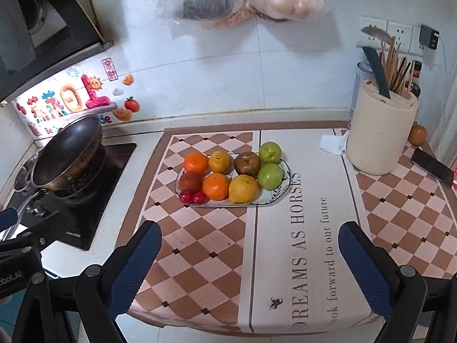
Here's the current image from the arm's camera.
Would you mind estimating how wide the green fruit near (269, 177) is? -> The green fruit near (269, 177): about 5.4 centimetres.
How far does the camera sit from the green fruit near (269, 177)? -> Maybe 47.8 centimetres.
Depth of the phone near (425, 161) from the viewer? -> Roughly 49.8 centimetres from the viewpoint.
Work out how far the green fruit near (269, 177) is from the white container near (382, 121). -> The distance is about 27.4 centimetres.
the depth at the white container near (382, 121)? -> Estimated at 40.8 centimetres.
